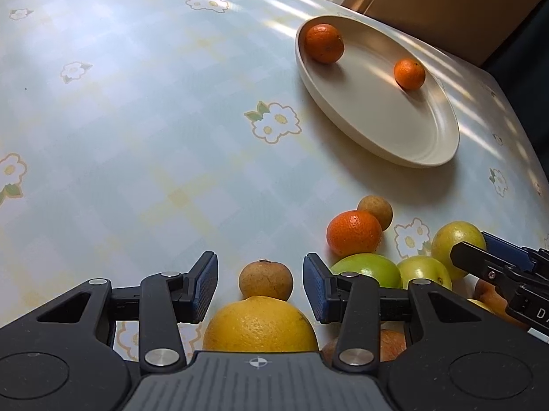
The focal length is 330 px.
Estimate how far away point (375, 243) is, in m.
0.20
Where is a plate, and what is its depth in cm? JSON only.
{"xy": [409, 129], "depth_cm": 30.9}
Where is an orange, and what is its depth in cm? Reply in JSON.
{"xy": [354, 230], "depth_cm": 19.4}
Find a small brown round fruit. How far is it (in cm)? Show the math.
Position in the image: (266, 278)
Endpoints: (239, 277), (293, 281)
Apparent size = sqrt((293 - 239)**2 + (281 - 277)**2) = 54 px
Physical size ~ 2.9 cm
Depth = focal length * physical size / apparent size = 330 * 2.9 / 54 = 17.7 cm
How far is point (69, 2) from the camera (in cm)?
24.9
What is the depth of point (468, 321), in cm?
6.9
